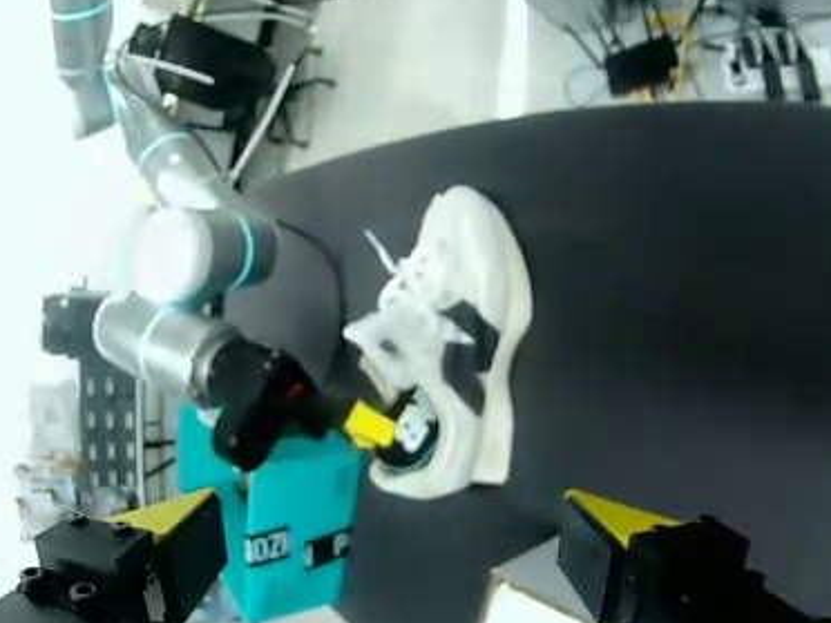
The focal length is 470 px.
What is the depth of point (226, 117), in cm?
242.1
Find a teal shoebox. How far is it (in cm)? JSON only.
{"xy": [287, 510], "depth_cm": 55.1}
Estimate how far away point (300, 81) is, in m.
2.470
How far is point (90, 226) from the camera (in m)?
2.585
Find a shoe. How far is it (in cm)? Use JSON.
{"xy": [441, 340], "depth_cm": 38.3}
